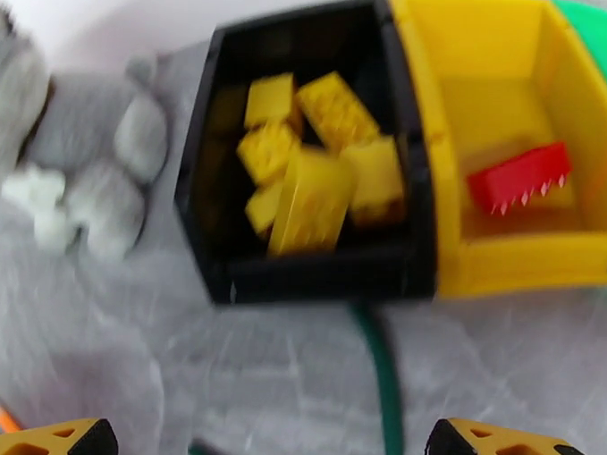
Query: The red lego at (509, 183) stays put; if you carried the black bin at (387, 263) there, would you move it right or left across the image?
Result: right
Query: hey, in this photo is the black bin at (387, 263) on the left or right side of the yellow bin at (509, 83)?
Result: left
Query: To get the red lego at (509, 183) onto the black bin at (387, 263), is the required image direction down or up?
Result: down
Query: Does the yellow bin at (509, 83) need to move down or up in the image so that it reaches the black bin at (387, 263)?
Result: down
